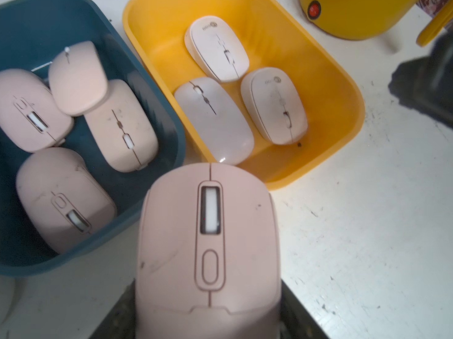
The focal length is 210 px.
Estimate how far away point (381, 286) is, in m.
0.20
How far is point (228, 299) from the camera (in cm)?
7.0
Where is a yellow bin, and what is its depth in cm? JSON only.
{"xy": [159, 13], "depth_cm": 24.5}
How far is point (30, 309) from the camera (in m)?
0.18
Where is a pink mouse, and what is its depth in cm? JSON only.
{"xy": [208, 280], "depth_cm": 7.1}
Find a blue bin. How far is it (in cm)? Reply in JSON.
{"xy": [22, 32], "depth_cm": 21.6}
